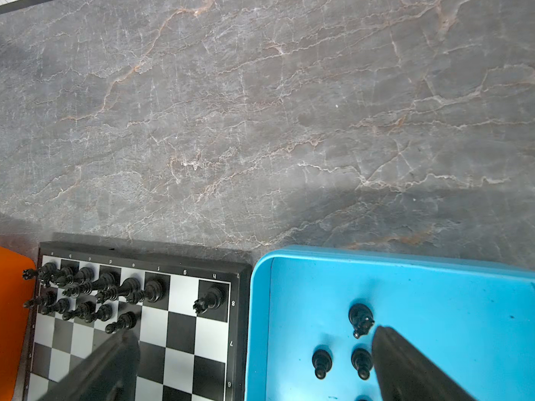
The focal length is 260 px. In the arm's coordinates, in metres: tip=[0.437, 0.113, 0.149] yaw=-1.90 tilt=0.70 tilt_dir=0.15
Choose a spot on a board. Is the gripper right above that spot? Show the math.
Board: at (190, 379)
Going straight down, the gripper lands at: (307, 279)
Offset right in the picture: about -0.105 m
Offset up in the picture: about -0.086 m
Picture right, in the arm's axes = (cos(yaw), sin(yaw)) = (cos(-1.90), sin(-1.90)) = (-0.323, -0.946)
Picture up, in the arm's axes = (-sin(yaw), cos(yaw)) = (0.946, -0.323)
Move = offset right * picture right + offset up * picture up = -0.105 * (-0.323, -0.946) + (-0.086) * (0.946, -0.323) = (-0.047, 0.127) m
New position = tip + move = (0.437, 0.113) + (-0.047, 0.127) = (0.390, 0.240) m
Distance to move = sqrt((-0.047)^2 + 0.127^2) = 0.135 m
Lined up (within 0.02 m)? 0.135 >= 0.02, so no
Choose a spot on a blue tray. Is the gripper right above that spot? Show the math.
Blue tray: at (511, 328)
Going straight down, the gripper lands at: (307, 279)
Offset right in the picture: about 0.135 m
Offset up in the picture: about -0.023 m
Picture right, in the arm's axes = (cos(yaw), sin(yaw)) = (cos(-1.90), sin(-1.90)) = (-0.323, -0.946)
Picture up, in the arm's axes = (-sin(yaw), cos(yaw)) = (0.946, -0.323)
Move = offset right * picture right + offset up * picture up = 0.135 * (-0.323, -0.946) + (-0.023) * (0.946, -0.323) = (-0.065, -0.120) m
New position = tip + move = (0.437, 0.113) + (-0.065, -0.120) = (0.372, -0.007) m
Distance to move = sqrt((-0.065)^2 + (-0.120)^2) = 0.136 m
Lined up (within 0.02 m)? 0.136 >= 0.02, so no
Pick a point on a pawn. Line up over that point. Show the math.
Pawn: at (126, 321)
Going straight down, the gripper lands at: (307, 279)
Offset right in the picture: about -0.176 m
Offset up in the picture: about -0.043 m
Picture right, in the arm's axes = (cos(yaw), sin(yaw)) = (cos(-1.90), sin(-1.90)) = (-0.323, -0.946)
Picture up, in the arm's axes = (-sin(yaw), cos(yaw)) = (0.946, -0.323)
Move = offset right * picture right + offset up * picture up = -0.176 * (-0.323, -0.946) + (-0.043) * (0.946, -0.323) = (0.016, 0.180) m
New position = tip + move = (0.437, 0.113) + (0.016, 0.180) = (0.453, 0.293) m
Distance to move = sqrt(0.016^2 + 0.180^2) = 0.181 m
Lined up before moving (within 0.02 m)? 0.181 >= 0.02, so no
